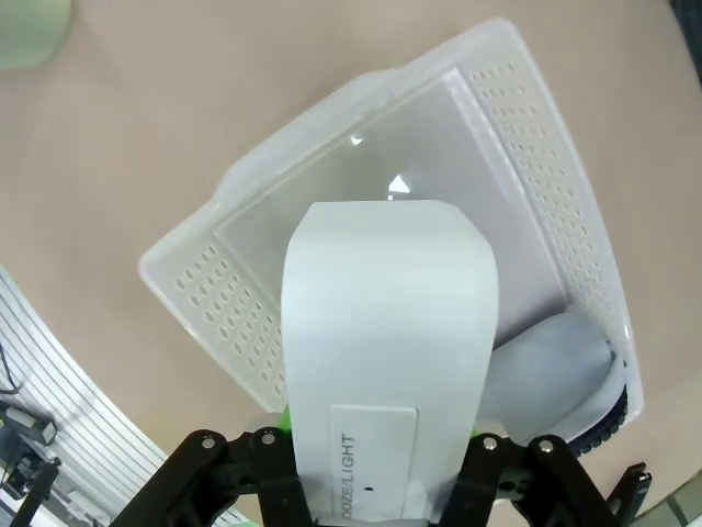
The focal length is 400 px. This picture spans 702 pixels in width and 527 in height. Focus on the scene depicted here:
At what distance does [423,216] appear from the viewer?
0.10 metres

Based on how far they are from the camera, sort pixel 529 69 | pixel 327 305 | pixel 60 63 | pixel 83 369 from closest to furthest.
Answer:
pixel 327 305 → pixel 529 69 → pixel 60 63 → pixel 83 369

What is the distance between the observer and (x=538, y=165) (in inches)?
7.99

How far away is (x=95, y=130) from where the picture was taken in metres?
0.22

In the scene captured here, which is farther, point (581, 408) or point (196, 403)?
point (196, 403)

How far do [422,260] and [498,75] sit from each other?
0.15 metres

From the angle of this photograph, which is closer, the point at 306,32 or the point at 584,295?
the point at 306,32

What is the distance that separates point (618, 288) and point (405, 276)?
0.18 metres

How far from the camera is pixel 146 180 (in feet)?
0.79

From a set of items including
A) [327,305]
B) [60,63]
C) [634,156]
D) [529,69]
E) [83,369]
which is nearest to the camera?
[327,305]

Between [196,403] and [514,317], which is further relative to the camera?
[196,403]

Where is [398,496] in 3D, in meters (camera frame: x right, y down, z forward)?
(0.013, 0.062, 0.097)

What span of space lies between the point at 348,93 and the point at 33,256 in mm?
289

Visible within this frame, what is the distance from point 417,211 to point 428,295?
2.9cm

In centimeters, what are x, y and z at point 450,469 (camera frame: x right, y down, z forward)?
(2.6, 5.3, 9.5)

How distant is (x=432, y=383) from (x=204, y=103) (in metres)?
0.22

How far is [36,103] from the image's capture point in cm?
21.1

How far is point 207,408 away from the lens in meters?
0.31

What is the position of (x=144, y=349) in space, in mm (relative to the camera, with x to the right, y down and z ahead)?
(-168, 63, 288)

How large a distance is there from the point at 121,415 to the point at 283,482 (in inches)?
22.14

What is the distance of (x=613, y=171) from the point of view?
24.1cm

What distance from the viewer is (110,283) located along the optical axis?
266 millimetres

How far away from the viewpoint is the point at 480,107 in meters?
0.22
